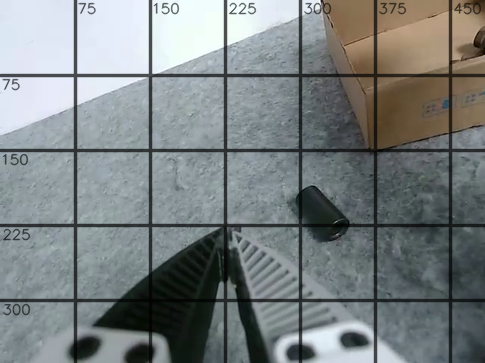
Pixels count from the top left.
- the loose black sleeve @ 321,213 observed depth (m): 0.204
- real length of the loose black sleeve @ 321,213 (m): 0.037
